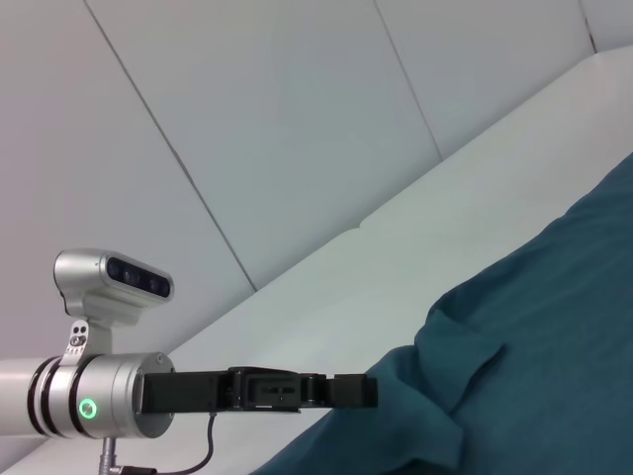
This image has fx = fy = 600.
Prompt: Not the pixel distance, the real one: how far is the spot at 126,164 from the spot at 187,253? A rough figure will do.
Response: around 6 in

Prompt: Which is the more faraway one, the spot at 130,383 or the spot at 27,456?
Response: the spot at 27,456

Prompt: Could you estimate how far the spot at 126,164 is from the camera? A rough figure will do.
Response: around 31 in

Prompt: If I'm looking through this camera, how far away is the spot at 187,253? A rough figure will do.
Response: around 33 in

